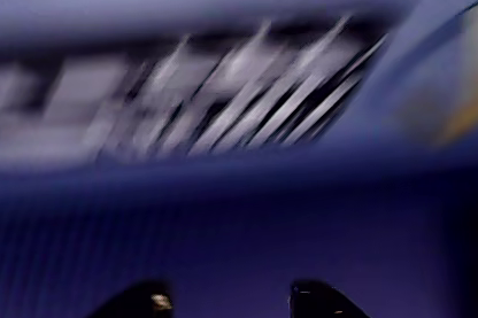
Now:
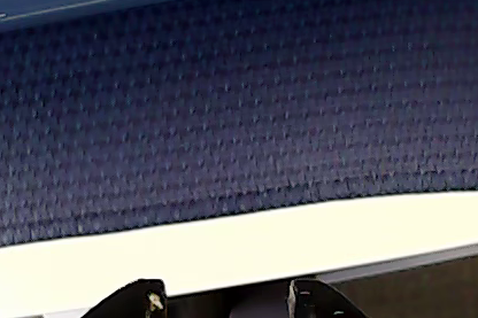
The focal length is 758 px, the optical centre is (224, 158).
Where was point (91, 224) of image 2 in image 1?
out of view
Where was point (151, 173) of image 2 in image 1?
out of view
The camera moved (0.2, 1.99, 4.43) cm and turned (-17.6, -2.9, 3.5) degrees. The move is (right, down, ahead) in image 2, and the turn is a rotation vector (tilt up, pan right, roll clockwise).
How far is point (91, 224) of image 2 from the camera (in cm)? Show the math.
Match in image 1: out of view, so can't triangulate
Depth ≈ 34.9 cm
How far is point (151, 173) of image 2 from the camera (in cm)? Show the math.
Match in image 1: out of view, so can't triangulate
Depth ≈ 34.4 cm
